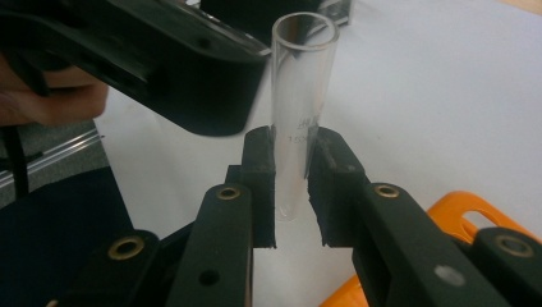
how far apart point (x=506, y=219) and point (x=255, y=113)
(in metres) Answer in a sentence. The estimated distance from point (x=255, y=113) to point (x=506, y=219) is 0.207m.
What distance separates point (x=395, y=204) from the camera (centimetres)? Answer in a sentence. The camera sees point (x=395, y=204) at a depth of 6.9cm.
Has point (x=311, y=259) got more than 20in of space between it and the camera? no
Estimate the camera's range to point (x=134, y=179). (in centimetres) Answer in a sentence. Measured from the camera, point (x=134, y=179) is 24.4cm away.
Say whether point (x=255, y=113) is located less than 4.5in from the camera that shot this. no
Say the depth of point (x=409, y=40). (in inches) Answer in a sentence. From the lens, point (x=409, y=40) is about 12.8in away.
